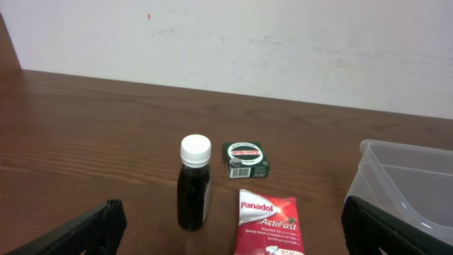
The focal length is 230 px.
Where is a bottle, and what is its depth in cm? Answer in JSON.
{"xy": [194, 180], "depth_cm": 22.9}
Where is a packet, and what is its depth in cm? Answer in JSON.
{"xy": [270, 236], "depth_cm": 23.4}
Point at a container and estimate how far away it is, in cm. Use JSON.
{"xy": [403, 180], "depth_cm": 31.3}
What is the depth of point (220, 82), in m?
0.598
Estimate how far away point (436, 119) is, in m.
0.611
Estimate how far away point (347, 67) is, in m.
0.555
